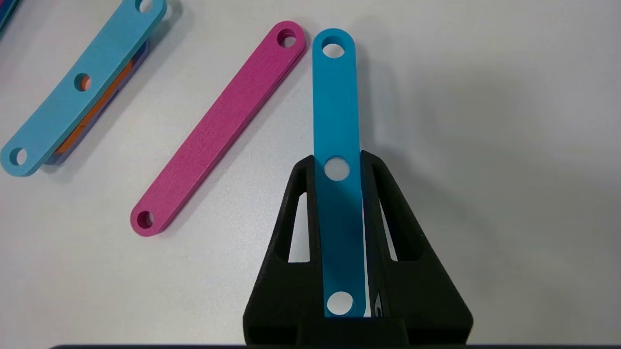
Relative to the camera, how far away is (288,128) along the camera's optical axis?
0.15 meters

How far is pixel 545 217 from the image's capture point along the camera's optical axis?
5.44 inches

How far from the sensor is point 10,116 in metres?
0.17

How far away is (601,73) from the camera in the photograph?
13.8 centimetres

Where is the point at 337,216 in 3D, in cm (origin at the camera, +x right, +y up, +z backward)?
(1.3, -2.0, -16.4)

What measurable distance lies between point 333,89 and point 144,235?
12.3cm

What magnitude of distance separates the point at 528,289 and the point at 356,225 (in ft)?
0.26

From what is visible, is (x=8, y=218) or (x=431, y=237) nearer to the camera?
(x=431, y=237)

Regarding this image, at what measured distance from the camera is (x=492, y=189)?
14.1 cm

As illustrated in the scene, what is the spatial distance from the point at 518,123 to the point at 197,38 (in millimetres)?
161

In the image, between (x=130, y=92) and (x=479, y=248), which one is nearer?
(x=479, y=248)

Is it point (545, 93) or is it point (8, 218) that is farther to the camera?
point (8, 218)

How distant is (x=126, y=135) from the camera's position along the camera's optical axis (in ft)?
0.54

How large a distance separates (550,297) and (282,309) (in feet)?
0.39

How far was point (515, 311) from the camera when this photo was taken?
138mm

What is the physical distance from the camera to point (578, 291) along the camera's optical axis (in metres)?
0.14

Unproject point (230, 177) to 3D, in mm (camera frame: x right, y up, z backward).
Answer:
(-41, 0, -157)

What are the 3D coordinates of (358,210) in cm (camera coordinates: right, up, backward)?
(2.4, -1.7, -16.4)

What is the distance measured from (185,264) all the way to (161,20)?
128mm

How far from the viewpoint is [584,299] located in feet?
0.44

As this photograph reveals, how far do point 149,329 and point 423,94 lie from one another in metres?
0.18
